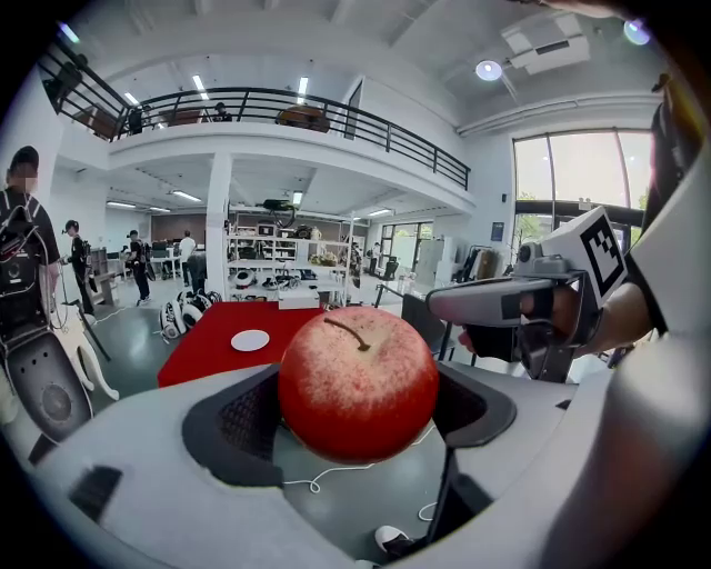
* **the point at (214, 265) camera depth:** 202 cm.
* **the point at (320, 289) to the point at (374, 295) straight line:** 236 cm.
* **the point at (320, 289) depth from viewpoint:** 282 cm.
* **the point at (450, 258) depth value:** 403 cm.
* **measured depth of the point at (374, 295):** 486 cm.
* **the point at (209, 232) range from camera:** 188 cm.
